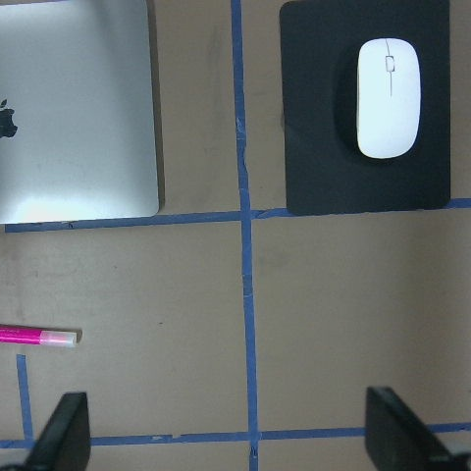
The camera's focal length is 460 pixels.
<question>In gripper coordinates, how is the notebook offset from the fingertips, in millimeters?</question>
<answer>left 190 millimeters; up 150 millimeters; forward 312 millimeters</answer>
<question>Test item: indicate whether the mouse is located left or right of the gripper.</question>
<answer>right</answer>
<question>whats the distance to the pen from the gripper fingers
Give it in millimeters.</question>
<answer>381 millimeters</answer>
